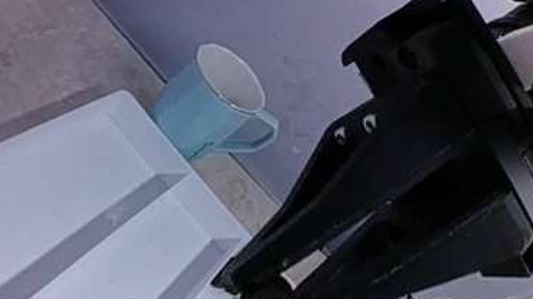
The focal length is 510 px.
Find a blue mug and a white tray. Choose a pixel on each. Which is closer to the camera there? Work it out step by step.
Blue mug: at (215, 96), depth ~ 44.1 cm
White tray: at (67, 248), depth ~ 36.1 cm
Comparison: 36.1 < 44.1
Answer: white tray
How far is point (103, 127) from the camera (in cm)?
46.4
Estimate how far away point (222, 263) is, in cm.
46.9
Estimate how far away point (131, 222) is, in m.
0.425
